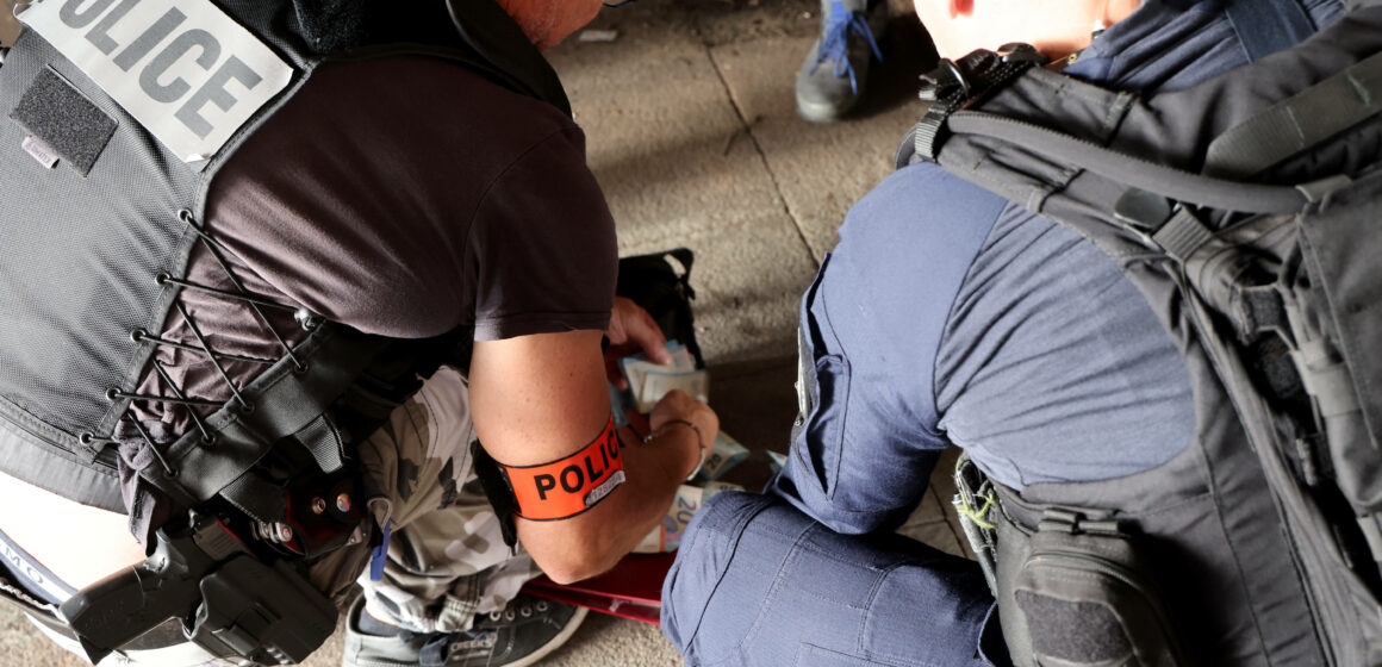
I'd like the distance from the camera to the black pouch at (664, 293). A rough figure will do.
Around 1.75m.
